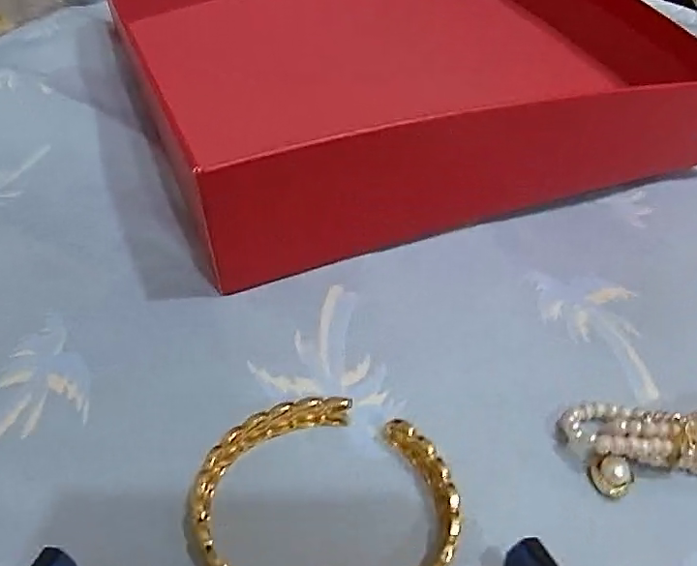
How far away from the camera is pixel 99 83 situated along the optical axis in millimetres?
278

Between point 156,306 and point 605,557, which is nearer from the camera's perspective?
point 605,557

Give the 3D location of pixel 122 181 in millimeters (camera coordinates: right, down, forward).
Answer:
(-88, -43, 223)

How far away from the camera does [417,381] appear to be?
158 millimetres

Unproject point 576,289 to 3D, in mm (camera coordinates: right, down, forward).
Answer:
(76, 0, 190)

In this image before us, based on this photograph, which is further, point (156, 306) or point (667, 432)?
point (156, 306)

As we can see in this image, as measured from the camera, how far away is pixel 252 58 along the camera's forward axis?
0.285m

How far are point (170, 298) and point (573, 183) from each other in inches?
5.86

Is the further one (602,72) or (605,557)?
(602,72)

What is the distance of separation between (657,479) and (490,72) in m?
0.213

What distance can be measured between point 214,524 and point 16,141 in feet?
0.703

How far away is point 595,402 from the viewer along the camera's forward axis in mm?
156

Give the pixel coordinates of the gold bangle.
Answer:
(326, 517)

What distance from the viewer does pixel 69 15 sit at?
35.2 centimetres

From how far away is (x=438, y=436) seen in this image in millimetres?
145

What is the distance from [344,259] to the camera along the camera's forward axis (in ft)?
0.630

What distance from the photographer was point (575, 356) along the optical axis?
0.551ft

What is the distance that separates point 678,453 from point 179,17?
33.4cm
